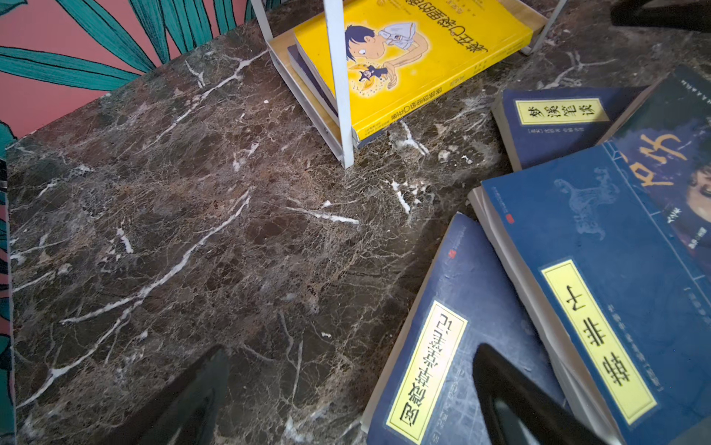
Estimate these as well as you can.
(1) If the blue book at pixel (467, 311) and the yellow label at pixel (623, 381) got mixed up and traded places, where would the yellow label at pixel (623, 381) sit relative to the blue book at pixel (467, 311) afterward, right or left? Return JSON.
Solution: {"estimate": "left"}
(2) Would it be a mistake to say the yellow book at pixel (418, 45) is farther from the camera than the yellow label at pixel (623, 381)? Return JSON.
Solution: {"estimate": "no"}
(3) Which side of the yellow book at pixel (418, 45), left or right in the camera view, faces away from the yellow label at pixel (623, 381)? Return JSON.
Solution: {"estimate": "left"}
(4) From the camera's perspective, if the gripper moves sideways to knock the yellow book at pixel (418, 45) aside, is the gripper side closest to the yellow book at pixel (418, 45) its left or right? Return JSON.
Solution: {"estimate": "right"}
(5) Say someone nudges the blue book at pixel (467, 311) straight toward the middle of the picture. Would it slide left or right? Return JSON.
Solution: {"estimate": "left"}
(6) Turn the image a quarter turn anticlockwise: which of the yellow book at pixel (418, 45) or the yellow label at pixel (623, 381) is then nearer the right-hand edge? Return JSON.
Solution: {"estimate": "the yellow label"}
